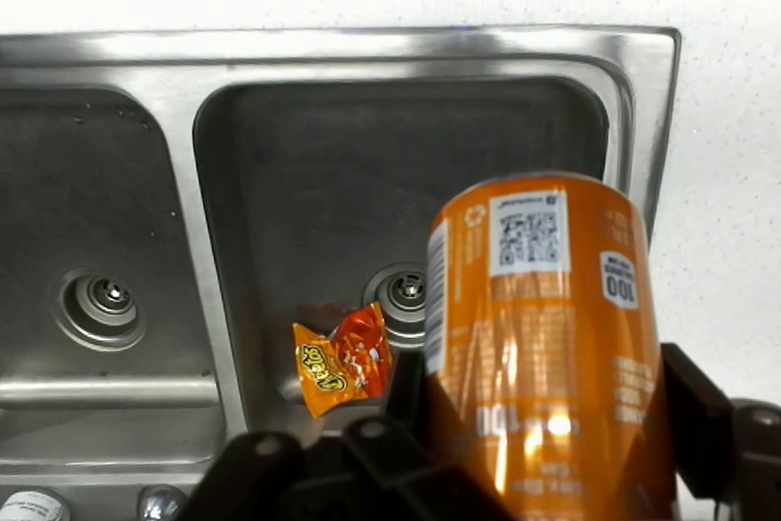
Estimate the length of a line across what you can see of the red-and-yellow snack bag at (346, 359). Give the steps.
Real size ≈ 11.3 cm
Endpoints: (298, 372), (389, 348)
Size in pixels = √((389 − 298)² + (372 − 348)²) = 94 px
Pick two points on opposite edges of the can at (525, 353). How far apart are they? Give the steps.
Real size ≈ 5.2 cm
Endpoints: (426, 364), (657, 340)
Size in pixels = √((657 − 426)² + (364 − 340)²) = 232 px
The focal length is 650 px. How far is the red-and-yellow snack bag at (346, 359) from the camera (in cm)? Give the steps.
Depth = focal length × real size ÷ size in pixels = 650 × 11.3 ÷ 94 = 78.1 cm
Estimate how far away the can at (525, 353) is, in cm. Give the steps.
Depth = focal length × real size ÷ size in pixels = 650 × 5.2 ÷ 232 = 14.6 cm
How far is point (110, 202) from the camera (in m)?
0.721
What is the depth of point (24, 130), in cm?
67.8
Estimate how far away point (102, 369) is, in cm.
82.5
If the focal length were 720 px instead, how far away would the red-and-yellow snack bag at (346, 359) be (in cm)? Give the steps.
Depth = focal length × real size ÷ size in pixels = 720 × 11.3 ÷ 94 = 86.6 cm
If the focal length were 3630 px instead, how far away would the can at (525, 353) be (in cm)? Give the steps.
Depth = focal length × real size ÷ size in pixels = 3630 × 5.2 ÷ 232 = 81.4 cm
